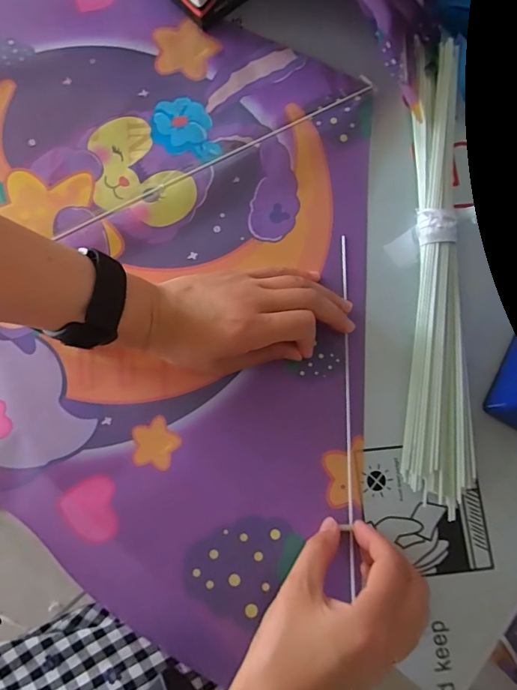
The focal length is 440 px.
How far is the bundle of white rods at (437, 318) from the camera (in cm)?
34.9
